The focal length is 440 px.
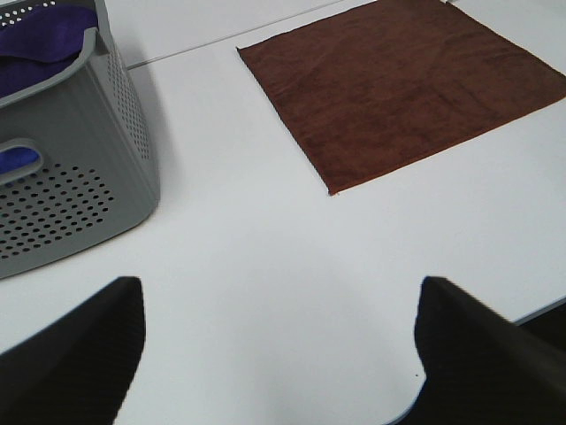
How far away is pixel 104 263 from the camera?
44.8 cm

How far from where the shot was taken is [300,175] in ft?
1.61

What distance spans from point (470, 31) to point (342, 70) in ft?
0.64

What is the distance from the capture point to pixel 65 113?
13.50 inches

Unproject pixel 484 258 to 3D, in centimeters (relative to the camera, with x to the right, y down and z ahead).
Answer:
(18.3, 5.9, 39.7)

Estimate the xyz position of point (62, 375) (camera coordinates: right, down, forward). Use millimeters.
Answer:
(-39, 32, 78)

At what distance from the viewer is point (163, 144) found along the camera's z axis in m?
0.55

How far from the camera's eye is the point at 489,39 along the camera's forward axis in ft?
1.99

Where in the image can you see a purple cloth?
[40,49]

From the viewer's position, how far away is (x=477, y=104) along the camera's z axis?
0.53m

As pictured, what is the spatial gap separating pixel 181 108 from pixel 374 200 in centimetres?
30.1

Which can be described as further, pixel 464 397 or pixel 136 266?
pixel 136 266

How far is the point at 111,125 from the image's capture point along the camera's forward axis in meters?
0.38

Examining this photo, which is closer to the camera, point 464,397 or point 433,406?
point 464,397

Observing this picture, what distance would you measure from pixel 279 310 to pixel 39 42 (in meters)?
0.41

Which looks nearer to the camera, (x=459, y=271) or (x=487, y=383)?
(x=487, y=383)

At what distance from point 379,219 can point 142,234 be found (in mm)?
249

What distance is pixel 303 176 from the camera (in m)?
0.49
